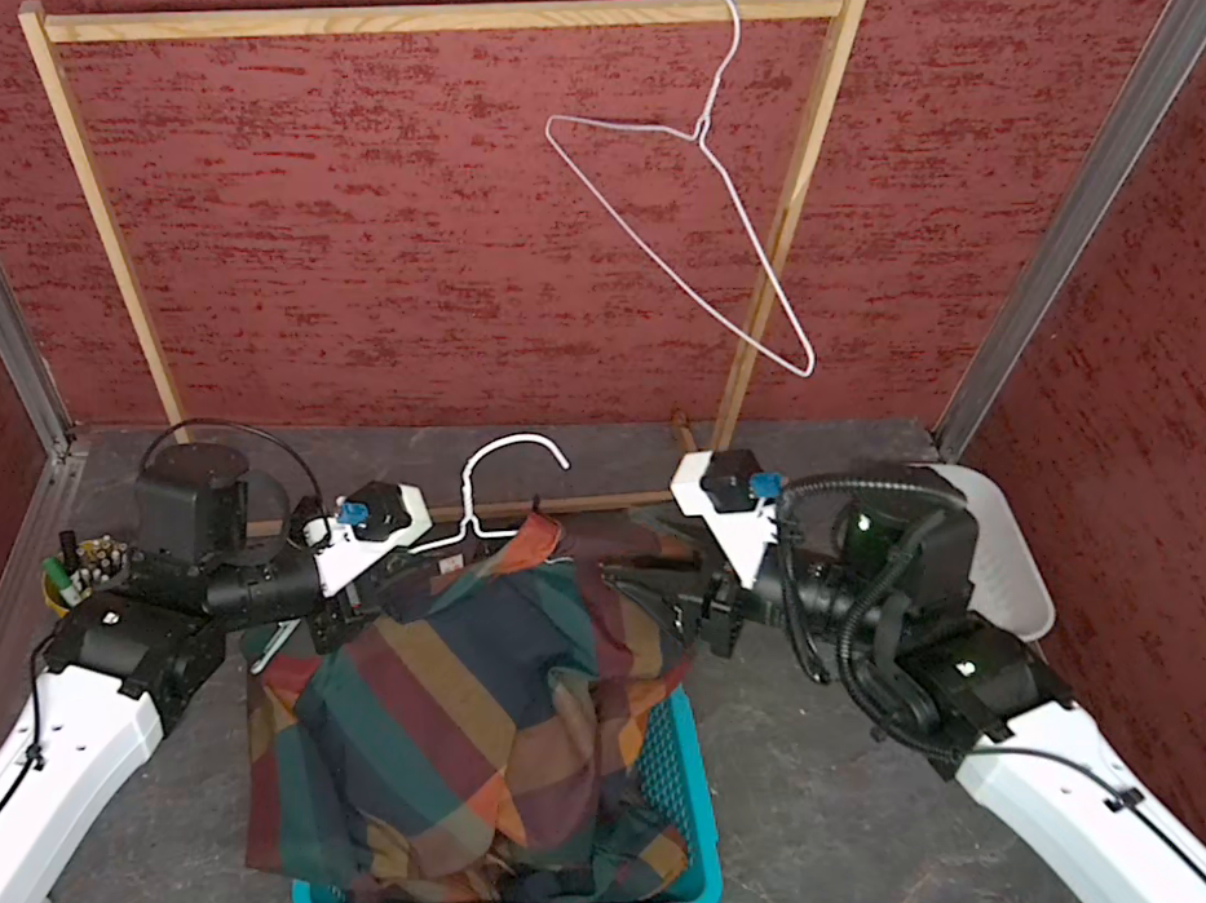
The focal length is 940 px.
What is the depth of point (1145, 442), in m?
0.925
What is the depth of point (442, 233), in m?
1.027
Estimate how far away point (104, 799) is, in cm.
50.7
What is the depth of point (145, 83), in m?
0.906
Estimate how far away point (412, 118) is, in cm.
92.4
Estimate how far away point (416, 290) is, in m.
1.089
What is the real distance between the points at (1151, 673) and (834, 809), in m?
0.335
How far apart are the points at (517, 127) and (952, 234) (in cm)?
50.3
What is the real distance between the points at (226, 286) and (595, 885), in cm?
76.2
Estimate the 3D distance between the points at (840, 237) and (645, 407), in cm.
31.3
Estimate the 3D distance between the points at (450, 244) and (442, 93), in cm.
16.8
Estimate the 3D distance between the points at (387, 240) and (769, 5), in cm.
47.3
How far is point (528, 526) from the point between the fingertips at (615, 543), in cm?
6.6
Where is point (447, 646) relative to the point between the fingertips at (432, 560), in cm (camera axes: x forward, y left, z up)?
2.5, -1.1, -7.0
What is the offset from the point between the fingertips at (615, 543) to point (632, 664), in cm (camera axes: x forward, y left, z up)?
3.2, -1.8, -9.4
